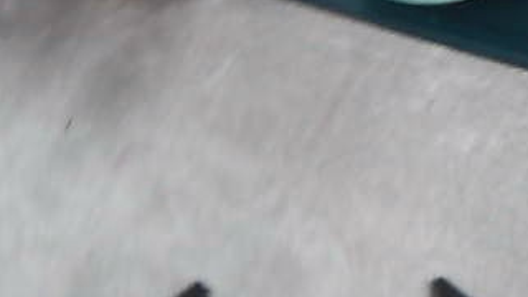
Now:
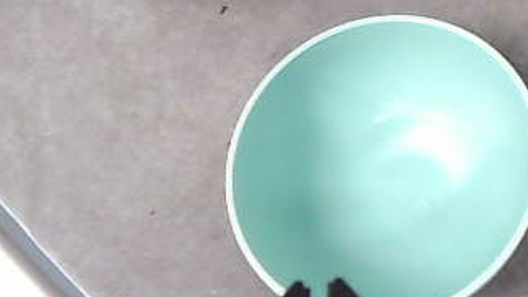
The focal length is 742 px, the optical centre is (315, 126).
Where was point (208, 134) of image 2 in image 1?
[68, 251]
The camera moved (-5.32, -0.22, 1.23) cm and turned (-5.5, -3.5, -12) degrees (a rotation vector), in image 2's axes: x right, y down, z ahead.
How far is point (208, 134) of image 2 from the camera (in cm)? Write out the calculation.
Match in image 1: (68, 251)
Lens distortion: small
Without the rotation = (68, 251) rotated by (5.5, 3.5, 12) degrees = (106, 130)
Shift in x = 106 - 208 = -102 px
Pixels from centre = 106 - 315 = -209 px
Depth = (focal length * move right - pixels from centre * move ahead) / shift = (742 * (-5.32) - (-209) * 1.23) / (-102) = (-3947.44 - (-257.07)) / (-102) = -3690.37 / (-102) = 36.2 cm
